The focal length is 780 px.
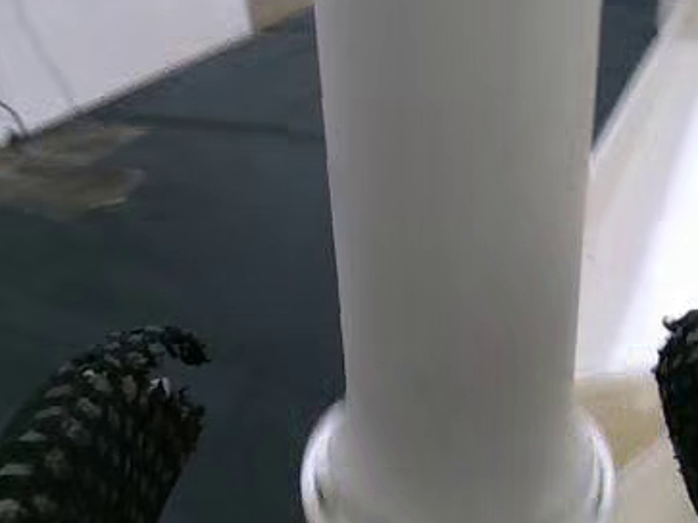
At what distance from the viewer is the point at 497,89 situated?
0.336 feet

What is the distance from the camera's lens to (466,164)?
107mm

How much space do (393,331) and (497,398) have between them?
2.0cm

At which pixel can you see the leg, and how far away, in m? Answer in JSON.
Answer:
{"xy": [462, 179], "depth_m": 0.108}

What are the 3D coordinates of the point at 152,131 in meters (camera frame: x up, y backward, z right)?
(0.079, -0.477, -0.119)

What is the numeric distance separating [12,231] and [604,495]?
31.1 centimetres

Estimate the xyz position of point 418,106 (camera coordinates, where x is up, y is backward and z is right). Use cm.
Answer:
(2.0, -10.4, 0.9)

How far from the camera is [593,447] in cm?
14.7

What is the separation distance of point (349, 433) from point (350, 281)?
34mm

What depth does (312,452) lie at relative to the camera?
0.153 meters

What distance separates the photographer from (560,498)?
0.136m

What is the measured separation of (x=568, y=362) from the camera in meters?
0.130

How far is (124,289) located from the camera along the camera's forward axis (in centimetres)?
31.4

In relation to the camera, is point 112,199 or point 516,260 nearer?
point 516,260

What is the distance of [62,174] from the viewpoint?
426mm

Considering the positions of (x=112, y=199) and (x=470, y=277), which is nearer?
(x=470, y=277)
